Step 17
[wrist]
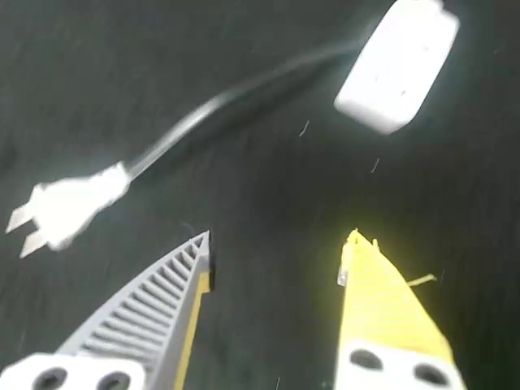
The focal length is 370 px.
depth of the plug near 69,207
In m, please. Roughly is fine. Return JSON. {"result_m": 0.17}
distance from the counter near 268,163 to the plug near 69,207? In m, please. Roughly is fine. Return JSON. {"result_m": 0.09}
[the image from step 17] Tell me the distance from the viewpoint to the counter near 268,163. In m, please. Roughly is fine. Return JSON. {"result_m": 0.17}
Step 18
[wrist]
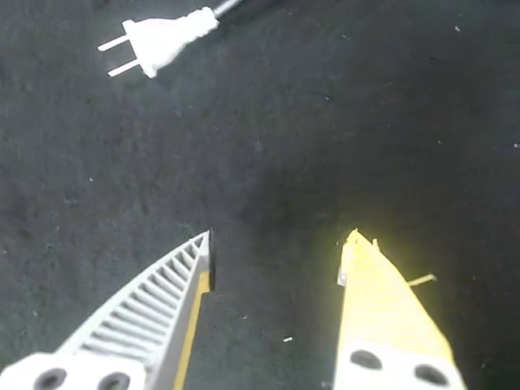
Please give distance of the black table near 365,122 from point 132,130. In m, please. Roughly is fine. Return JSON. {"result_m": 0.11}
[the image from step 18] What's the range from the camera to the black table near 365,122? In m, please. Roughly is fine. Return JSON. {"result_m": 0.17}
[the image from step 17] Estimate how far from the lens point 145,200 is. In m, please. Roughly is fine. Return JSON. {"result_m": 0.17}
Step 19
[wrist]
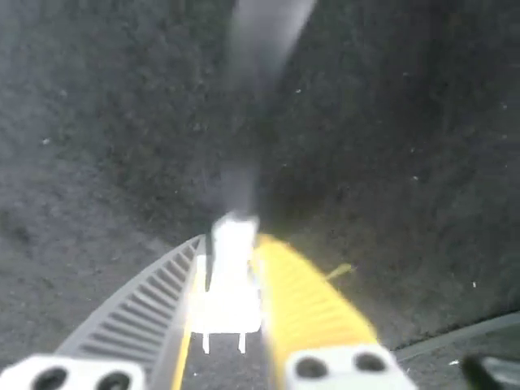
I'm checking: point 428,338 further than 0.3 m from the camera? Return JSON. {"result": false}
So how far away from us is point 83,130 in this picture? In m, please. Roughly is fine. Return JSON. {"result_m": 0.10}
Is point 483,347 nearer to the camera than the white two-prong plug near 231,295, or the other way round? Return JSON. {"result": "white two-prong plug near 231,295"}
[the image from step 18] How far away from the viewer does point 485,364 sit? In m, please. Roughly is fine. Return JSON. {"result_m": 0.16}
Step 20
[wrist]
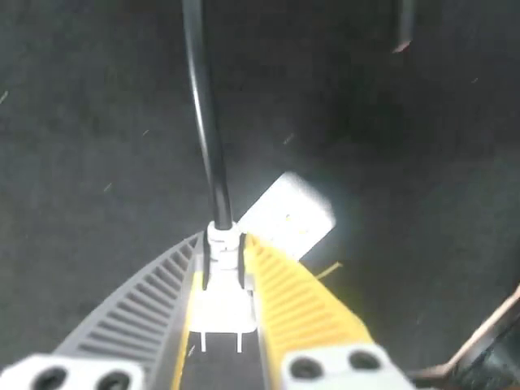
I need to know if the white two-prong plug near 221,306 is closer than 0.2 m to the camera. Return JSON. {"result": true}
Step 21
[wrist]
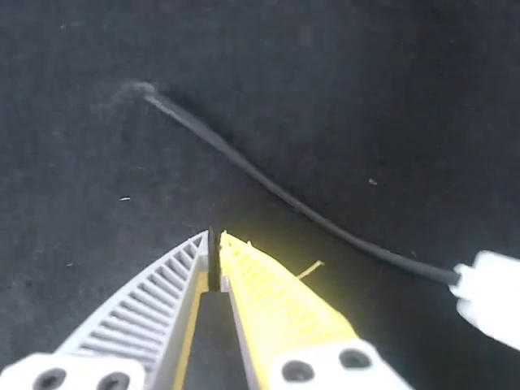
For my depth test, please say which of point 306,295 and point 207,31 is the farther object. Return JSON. {"result": "point 207,31"}
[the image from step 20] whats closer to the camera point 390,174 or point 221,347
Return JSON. {"result": "point 390,174"}
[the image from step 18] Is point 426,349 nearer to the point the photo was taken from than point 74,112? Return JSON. {"result": true}
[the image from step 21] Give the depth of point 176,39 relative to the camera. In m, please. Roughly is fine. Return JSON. {"result_m": 0.14}
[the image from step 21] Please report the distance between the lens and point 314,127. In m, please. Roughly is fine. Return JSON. {"result_m": 0.14}
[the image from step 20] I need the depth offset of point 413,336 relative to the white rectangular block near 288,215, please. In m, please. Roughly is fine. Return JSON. {"result_m": 0.03}
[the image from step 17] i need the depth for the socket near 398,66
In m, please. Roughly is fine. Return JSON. {"result_m": 0.15}
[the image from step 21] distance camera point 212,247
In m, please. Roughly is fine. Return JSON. {"result_m": 0.13}
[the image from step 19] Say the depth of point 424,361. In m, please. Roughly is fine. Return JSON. {"result_m": 0.15}
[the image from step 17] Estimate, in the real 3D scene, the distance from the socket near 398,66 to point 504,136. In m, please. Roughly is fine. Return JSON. {"result_m": 0.06}
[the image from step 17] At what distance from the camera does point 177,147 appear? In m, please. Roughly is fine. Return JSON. {"result_m": 0.17}
